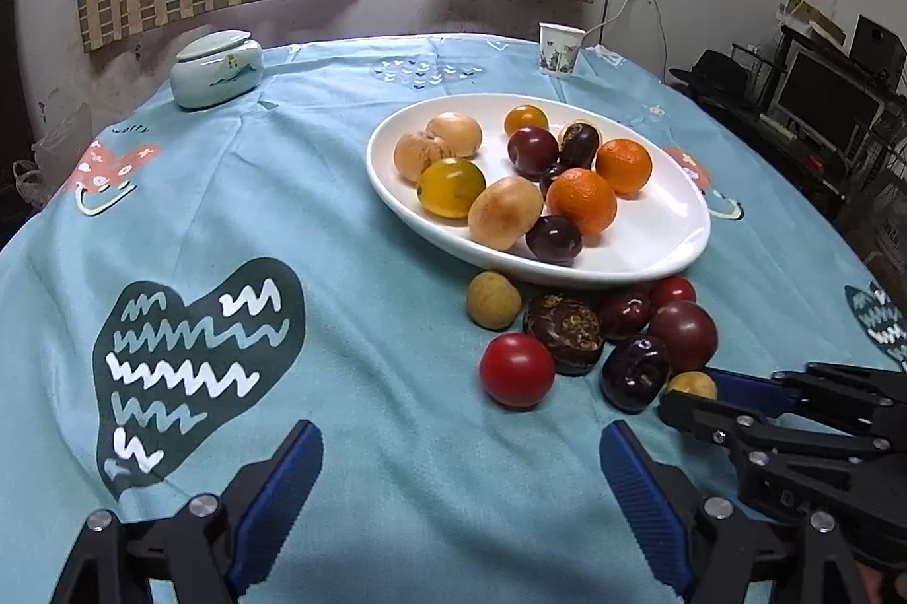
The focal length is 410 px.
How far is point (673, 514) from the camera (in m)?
0.071
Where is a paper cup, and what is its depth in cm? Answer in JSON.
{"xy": [561, 49], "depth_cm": 50.6}
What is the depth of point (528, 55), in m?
0.585
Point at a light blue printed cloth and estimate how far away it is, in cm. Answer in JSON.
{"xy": [328, 265], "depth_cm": 22.9}
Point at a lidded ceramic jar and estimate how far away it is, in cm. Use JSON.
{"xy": [217, 68], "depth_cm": 37.1}
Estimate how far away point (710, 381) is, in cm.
17.1
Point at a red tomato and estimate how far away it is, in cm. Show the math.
Location: (516, 371)
Endpoints: (482, 354), (550, 388)
Apparent span = sqrt((550 - 482)^2 + (388 - 354)^2) = 76 px
True span ≈ 3.3 cm
Depth = focal length * true span / apparent span = 410 * 3.3 / 76 = 17.8 cm
